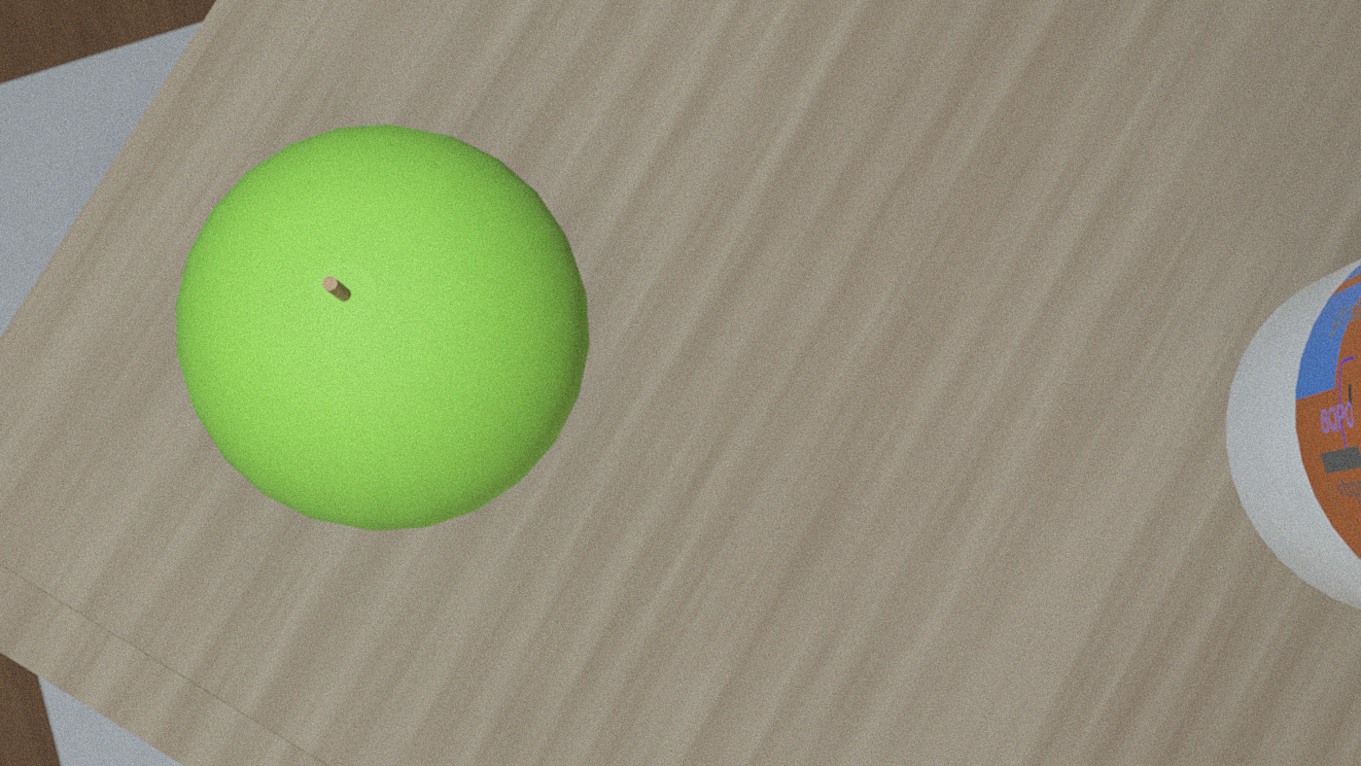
1. So how far away from us is point (170, 365) in this picture? Answer in a sentence.
From the look of it, point (170, 365) is 33.9 centimetres from the camera.
2. So how far away from us is point (749, 675) in this picture? Answer in a sentence.
From the look of it, point (749, 675) is 32.9 centimetres from the camera.
3. So how far away from us is point (893, 401) in this picture? Answer in a sentence.
From the look of it, point (893, 401) is 33.5 centimetres from the camera.
4. So how far away from us is point (66, 359) in this picture? Answer in a sentence.
From the look of it, point (66, 359) is 34.0 centimetres from the camera.
5. So how far away from us is point (608, 153) in this picture? Answer in a sentence.
From the look of it, point (608, 153) is 34.4 centimetres from the camera.
6. So how far away from us is point (740, 699) in this picture? Answer in a sentence.
From the look of it, point (740, 699) is 32.8 centimetres from the camera.
7. So is point (1320, 696) further from the camera than 70 centimetres, would you say?
no
